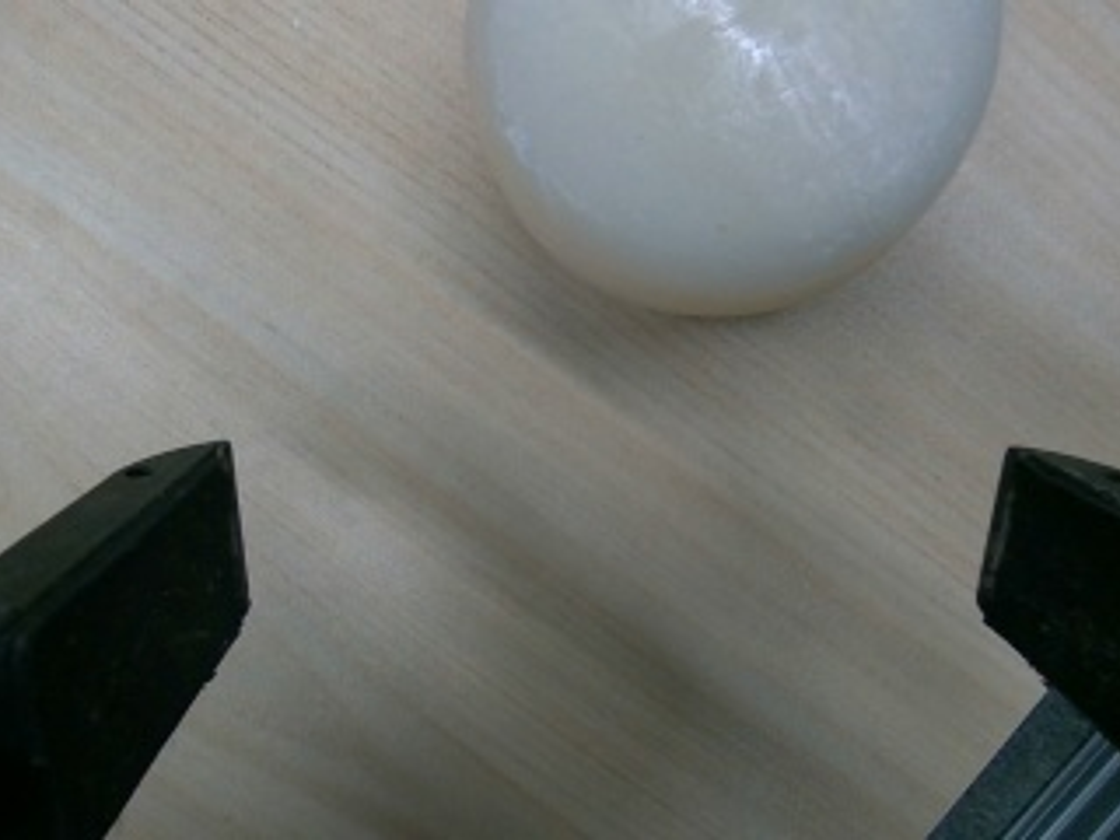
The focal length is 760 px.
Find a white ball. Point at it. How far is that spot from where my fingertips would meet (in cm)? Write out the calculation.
Where the fingertips would meet: pixel (604, 463), depth ~ 11.2 cm
White ball: pixel (729, 138), depth ~ 8.5 cm
Forward = object depth - fingertip depth = 8.5 - 11.2 = -2.7 cm
Right of the fingertips ~ 1.2 cm
Down from the fingertips ~ -3.8 cm
Straight-line distance = sqrt(forward**2 + right**2 + down**2) = sqrt((-2.7)**2 + 1.2**2 + (-3.8)**2) = 4.8 cm
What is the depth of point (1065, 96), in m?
0.122
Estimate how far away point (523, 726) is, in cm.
13.7
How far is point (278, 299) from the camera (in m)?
0.128
